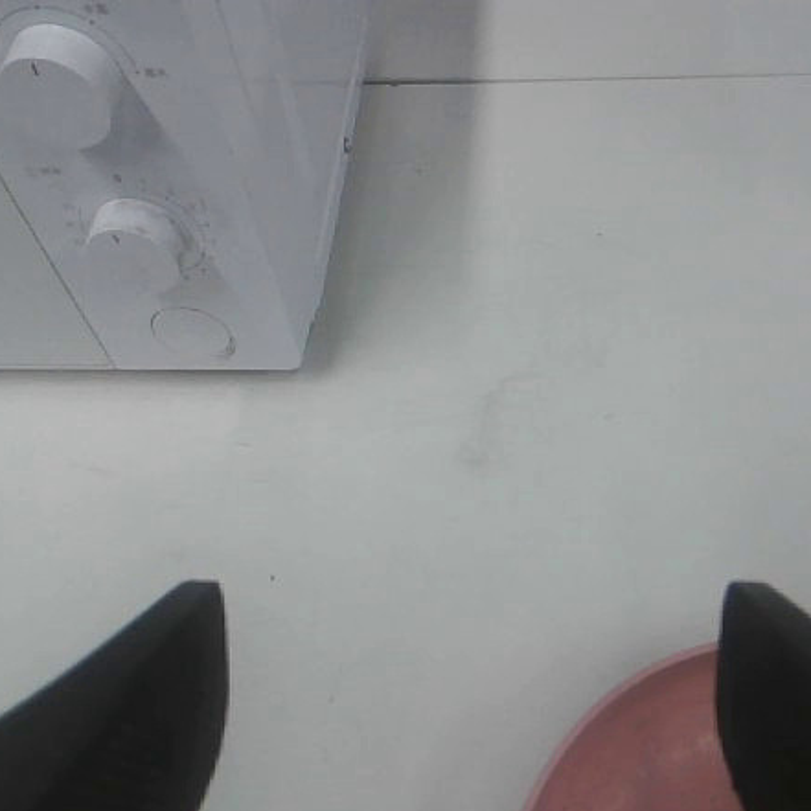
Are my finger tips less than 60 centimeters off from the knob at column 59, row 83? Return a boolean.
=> True
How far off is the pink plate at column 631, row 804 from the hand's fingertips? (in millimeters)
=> Close to 246 millimeters.
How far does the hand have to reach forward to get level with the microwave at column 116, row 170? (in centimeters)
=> About 25.5 centimeters.
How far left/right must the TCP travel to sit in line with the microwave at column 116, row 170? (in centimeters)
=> 12.9 centimeters to the left or so.
